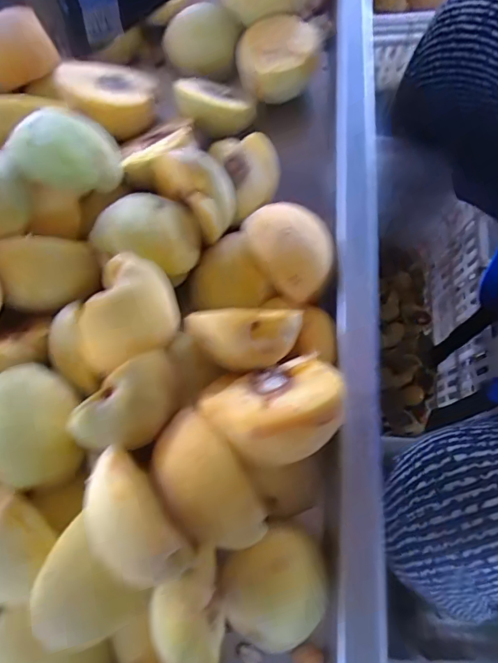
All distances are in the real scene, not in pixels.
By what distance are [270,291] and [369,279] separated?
0.063m

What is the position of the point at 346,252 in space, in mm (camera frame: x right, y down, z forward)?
(62, -50, 287)

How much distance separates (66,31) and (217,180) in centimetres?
11.1

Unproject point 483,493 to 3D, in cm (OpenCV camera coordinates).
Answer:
(13.1, 9.1, 25.1)

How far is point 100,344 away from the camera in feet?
0.766

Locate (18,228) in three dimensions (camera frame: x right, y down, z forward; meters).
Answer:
(-0.141, -0.063, 0.279)

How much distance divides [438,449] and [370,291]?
0.107 meters

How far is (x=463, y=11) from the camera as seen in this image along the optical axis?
0.373 m

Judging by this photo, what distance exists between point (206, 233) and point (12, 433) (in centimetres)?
16.9

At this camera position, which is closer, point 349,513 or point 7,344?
point 349,513

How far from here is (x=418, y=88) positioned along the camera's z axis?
44.9cm

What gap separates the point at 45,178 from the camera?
0.275 meters

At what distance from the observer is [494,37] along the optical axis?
1.193 ft

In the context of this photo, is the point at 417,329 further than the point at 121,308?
Yes

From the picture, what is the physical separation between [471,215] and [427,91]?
179 millimetres

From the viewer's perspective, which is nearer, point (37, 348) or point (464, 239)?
point (37, 348)

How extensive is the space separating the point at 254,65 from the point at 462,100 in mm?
200

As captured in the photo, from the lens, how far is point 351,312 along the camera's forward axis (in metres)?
0.273

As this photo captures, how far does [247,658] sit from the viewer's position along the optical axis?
255mm

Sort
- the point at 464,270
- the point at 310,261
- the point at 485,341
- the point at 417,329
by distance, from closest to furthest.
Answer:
the point at 310,261 < the point at 485,341 < the point at 464,270 < the point at 417,329

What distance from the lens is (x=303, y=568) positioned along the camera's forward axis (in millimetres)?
235

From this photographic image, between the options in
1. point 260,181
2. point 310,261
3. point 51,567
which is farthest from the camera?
point 260,181

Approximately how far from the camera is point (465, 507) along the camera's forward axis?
254 millimetres
